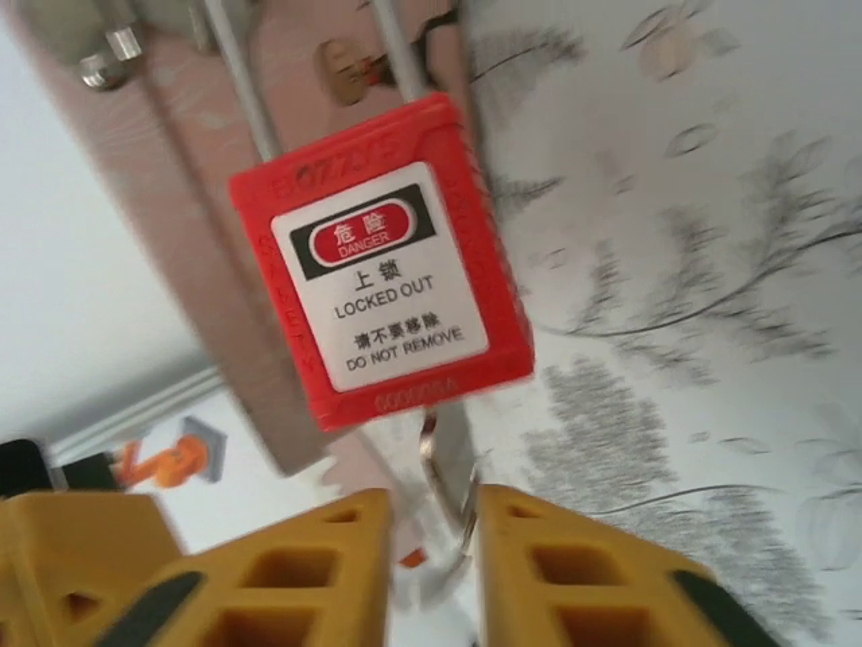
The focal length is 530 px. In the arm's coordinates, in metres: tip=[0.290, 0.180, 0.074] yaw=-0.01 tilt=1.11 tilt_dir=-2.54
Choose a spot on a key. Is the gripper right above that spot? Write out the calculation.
Key: at (451, 457)
Where the gripper would land: (687, 354)
Offset right in the picture: about -0.007 m
Offset up in the picture: about 0.001 m
Picture right, in the arm's axes = (cos(yaw), sin(yaw)) = (cos(-0.01), sin(-0.01)) = (1.000, -0.010)
Picture up, in the arm's axes = (-sin(yaw), cos(yaw)) = (0.010, 1.000)
Move = offset right * picture right + offset up * picture up = -0.007 * (1.000, -0.010) + 0.001 * (0.010, 1.000) = (-0.007, 0.001) m
New position = tip + move = (0.290, 0.180) + (-0.007, 0.001) = (0.283, 0.181) m
Distance to move = sqrt((-0.007)^2 + 0.001^2) = 0.007 m
Lined up (within 0.02 m)? 0.007 < 0.02, so yes
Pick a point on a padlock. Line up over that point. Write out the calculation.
Padlock: at (381, 262)
Where the gripper would land: (687, 354)
Offset right in the picture: about -0.026 m
Offset up in the picture: about 0.038 m
Picture right, in the arm's axes = (cos(yaw), sin(yaw)) = (cos(-0.01), sin(-0.01)) = (1.000, -0.010)
Picture up, in the arm's axes = (-sin(yaw), cos(yaw)) = (0.010, 1.000)
Move = offset right * picture right + offset up * picture up = -0.026 * (1.000, -0.010) + 0.038 * (0.010, 1.000) = (-0.026, 0.038) m
New position = tip + move = (0.290, 0.180) + (-0.026, 0.038) = (0.264, 0.218) m
Distance to move = sqrt((-0.026)^2 + 0.038^2) = 0.046 m
Already lined up (within 0.02 m)? 0.046 >= 0.02, so no
